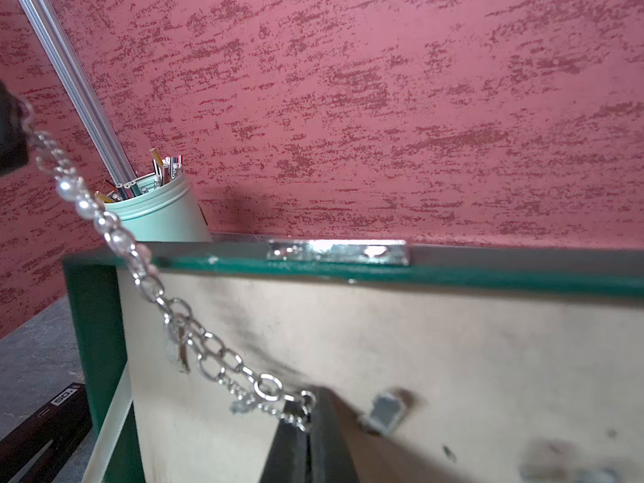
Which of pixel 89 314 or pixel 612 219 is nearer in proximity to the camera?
pixel 89 314

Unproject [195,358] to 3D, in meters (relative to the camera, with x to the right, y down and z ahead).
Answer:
(-0.049, 0.042, 0.115)

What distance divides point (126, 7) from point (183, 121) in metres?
0.171

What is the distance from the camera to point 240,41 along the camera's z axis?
1.334 feet

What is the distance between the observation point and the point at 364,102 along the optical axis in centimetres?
38.8

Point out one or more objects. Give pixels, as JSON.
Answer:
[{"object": "chain", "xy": [213, 350]}]

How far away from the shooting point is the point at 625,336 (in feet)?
0.195

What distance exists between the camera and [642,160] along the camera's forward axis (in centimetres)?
32.0

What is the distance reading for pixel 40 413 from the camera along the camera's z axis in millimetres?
265

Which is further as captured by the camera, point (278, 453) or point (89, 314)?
point (89, 314)

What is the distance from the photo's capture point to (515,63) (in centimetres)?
31.4

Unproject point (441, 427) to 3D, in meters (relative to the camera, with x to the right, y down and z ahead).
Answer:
(0.029, 0.043, 0.078)

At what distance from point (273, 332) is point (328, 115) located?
371 millimetres

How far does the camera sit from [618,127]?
0.312m

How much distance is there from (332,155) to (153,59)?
335 mm

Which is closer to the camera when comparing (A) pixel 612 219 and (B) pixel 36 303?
(A) pixel 612 219

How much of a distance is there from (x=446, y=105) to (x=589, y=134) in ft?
0.461

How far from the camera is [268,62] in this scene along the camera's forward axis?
407 mm
